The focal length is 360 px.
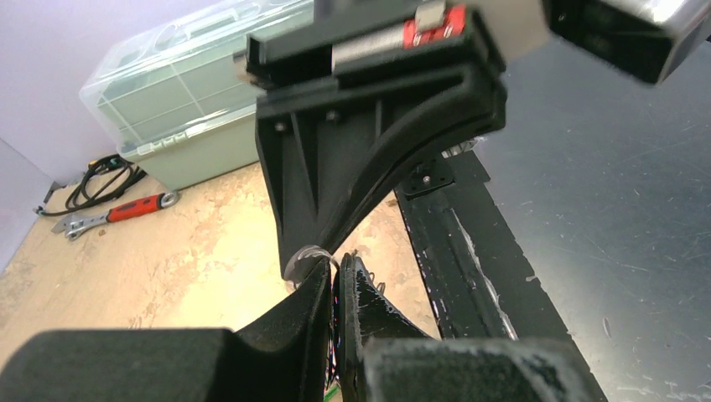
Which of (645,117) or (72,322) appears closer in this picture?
(645,117)

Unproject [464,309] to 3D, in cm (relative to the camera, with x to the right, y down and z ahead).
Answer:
(10.7, 10.9, 37.2)

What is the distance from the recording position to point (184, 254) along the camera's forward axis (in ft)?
1.777

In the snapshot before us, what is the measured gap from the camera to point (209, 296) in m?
0.476

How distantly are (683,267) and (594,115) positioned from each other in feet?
0.793

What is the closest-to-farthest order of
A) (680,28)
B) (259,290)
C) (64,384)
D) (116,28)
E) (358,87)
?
(64,384) → (680,28) → (358,87) → (259,290) → (116,28)

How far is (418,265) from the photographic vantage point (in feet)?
1.387

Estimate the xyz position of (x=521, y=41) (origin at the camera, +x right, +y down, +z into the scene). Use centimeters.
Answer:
(5.6, -5.7, 12.4)

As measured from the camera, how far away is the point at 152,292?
508 mm

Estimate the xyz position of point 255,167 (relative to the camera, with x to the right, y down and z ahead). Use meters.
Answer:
(-0.187, -0.066, 0.636)

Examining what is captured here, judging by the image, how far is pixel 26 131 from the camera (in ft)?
2.432

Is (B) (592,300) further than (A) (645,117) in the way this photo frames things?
No

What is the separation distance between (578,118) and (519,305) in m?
0.298

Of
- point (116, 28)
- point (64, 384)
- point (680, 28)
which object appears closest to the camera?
point (64, 384)

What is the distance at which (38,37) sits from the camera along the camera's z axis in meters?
0.624

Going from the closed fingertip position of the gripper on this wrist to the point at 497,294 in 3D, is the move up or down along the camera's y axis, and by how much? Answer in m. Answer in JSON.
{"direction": "down", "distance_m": 0.069}

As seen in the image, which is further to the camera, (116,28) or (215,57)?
(116,28)

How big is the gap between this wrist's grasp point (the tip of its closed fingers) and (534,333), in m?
0.271

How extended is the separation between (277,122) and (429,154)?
0.068m

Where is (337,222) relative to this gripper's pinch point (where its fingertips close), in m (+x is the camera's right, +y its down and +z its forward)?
(-0.002, -0.017, 0.003)

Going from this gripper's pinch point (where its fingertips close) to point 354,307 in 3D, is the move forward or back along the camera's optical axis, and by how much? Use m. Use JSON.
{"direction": "back", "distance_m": 0.054}

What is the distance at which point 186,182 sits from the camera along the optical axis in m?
0.638

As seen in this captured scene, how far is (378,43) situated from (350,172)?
5.0 cm

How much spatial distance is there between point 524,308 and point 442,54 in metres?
0.315

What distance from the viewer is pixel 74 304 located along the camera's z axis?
535mm

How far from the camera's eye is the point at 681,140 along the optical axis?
428 millimetres
